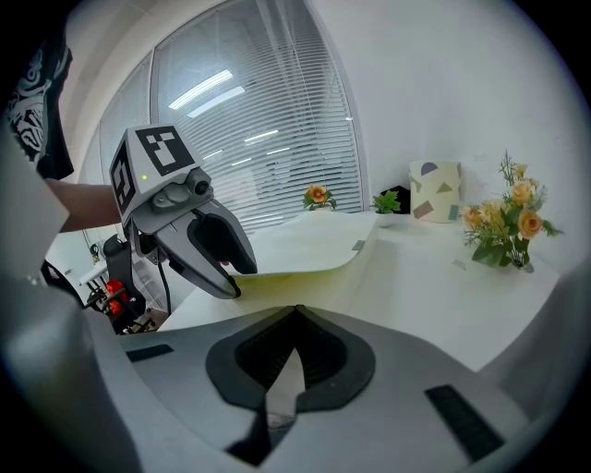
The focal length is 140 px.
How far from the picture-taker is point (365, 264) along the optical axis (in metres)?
0.247

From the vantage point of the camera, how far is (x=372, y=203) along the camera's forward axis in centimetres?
56.7

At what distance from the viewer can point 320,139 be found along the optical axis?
1.742ft

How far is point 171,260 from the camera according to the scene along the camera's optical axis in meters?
0.103

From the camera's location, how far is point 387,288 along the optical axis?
0.181 meters

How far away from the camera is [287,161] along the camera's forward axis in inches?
22.70

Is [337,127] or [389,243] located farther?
[337,127]

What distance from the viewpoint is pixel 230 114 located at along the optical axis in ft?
1.632

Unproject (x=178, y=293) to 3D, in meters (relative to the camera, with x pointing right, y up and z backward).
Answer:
(-1.033, -0.498, -0.958)

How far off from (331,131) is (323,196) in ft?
1.093

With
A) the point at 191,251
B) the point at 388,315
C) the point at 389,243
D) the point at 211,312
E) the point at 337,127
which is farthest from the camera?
the point at 337,127

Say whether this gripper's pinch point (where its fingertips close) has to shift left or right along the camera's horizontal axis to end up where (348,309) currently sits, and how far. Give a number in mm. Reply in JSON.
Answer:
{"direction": "right", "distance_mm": 76}

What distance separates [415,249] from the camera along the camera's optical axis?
24.6 centimetres

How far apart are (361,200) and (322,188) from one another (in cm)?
23.9

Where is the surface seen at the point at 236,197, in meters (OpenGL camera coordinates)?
(-0.297, 0.195, -0.649)

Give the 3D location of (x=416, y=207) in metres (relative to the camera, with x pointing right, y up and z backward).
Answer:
(0.404, 0.098, -0.383)

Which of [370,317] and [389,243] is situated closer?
[370,317]

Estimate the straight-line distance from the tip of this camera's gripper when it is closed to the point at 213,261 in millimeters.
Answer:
83

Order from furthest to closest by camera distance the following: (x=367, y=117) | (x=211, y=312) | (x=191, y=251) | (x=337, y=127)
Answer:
(x=337, y=127)
(x=367, y=117)
(x=211, y=312)
(x=191, y=251)

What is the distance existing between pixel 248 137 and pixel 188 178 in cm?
58.7

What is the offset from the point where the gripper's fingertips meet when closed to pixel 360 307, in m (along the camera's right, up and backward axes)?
(0.093, -0.042, -0.060)

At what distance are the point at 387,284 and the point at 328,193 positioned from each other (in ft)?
1.154

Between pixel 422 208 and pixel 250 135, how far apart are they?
741mm

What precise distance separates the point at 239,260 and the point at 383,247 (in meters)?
0.299

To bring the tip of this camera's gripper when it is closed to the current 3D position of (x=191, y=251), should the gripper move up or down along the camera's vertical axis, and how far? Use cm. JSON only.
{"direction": "up", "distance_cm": 3.9}

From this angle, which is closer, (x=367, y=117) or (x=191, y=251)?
(x=191, y=251)

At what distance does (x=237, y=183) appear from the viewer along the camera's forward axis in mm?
625
